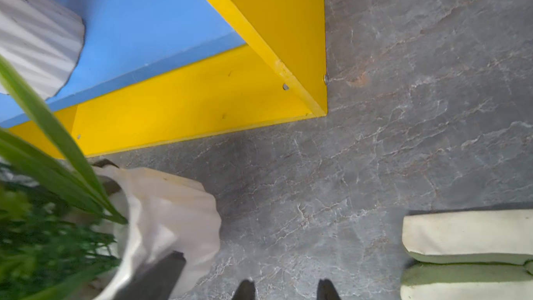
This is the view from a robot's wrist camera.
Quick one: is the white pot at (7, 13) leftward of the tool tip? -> Yes.
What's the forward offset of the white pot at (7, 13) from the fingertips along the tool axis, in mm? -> The white pot at (7, 13) lies ahead of the gripper tips, along the gripper axis, by 161 mm.
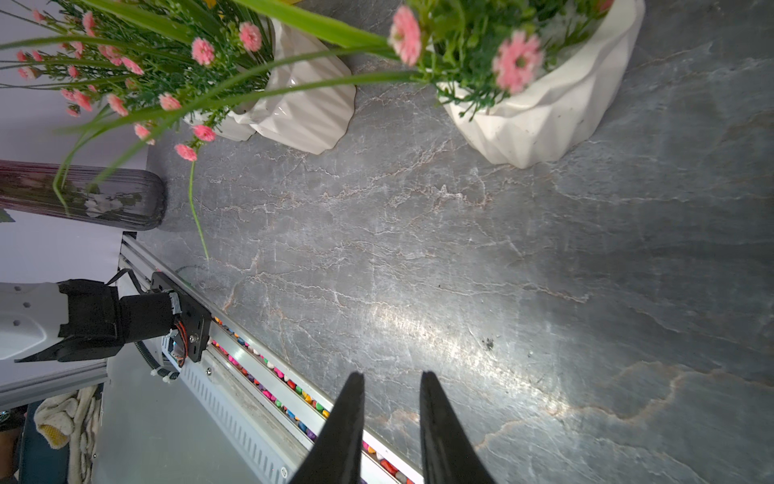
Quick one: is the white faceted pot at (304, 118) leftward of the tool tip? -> Yes.
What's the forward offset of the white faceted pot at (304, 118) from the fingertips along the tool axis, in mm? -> The white faceted pot at (304, 118) lies ahead of the gripper tips, along the gripper axis, by 183 mm.
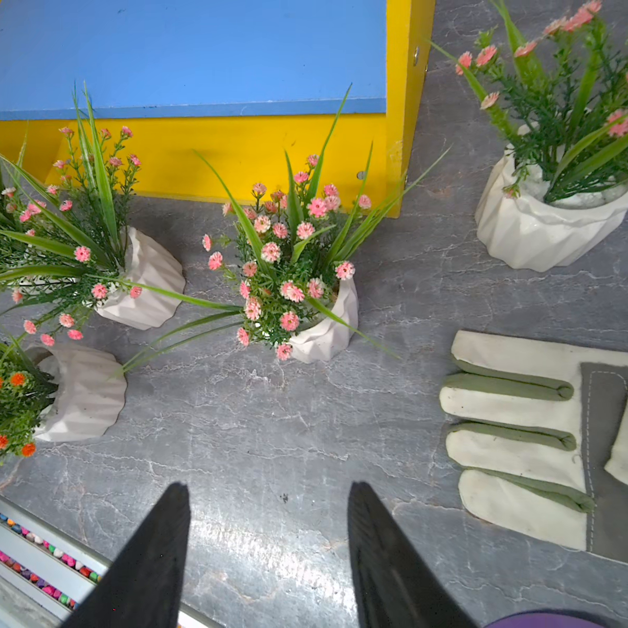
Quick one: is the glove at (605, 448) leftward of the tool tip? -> No.
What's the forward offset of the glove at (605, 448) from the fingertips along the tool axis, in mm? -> The glove at (605, 448) lies ahead of the gripper tips, along the gripper axis, by 118 mm.
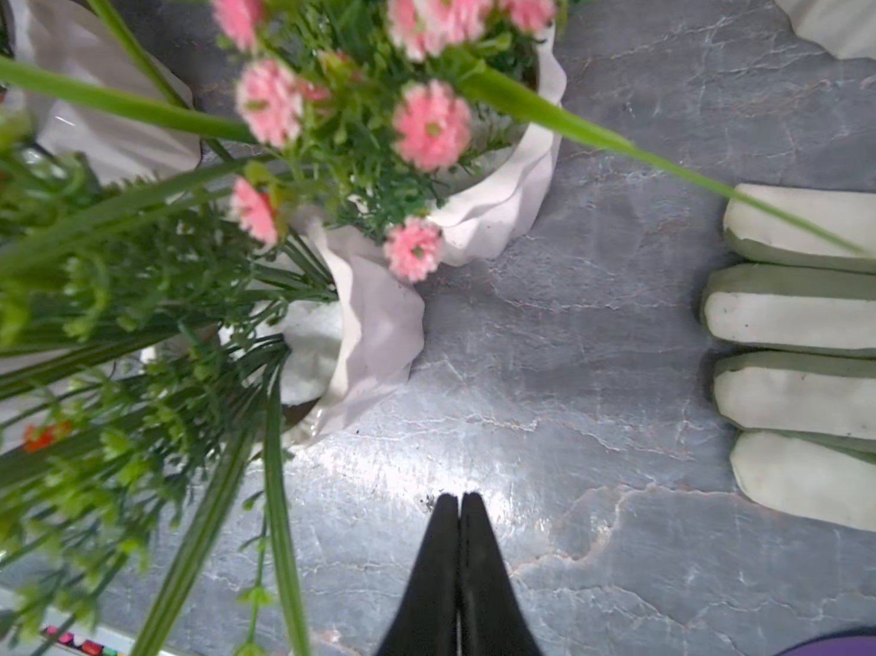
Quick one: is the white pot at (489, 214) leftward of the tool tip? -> No.
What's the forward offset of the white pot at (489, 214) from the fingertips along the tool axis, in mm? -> The white pot at (489, 214) lies ahead of the gripper tips, along the gripper axis, by 66 mm.
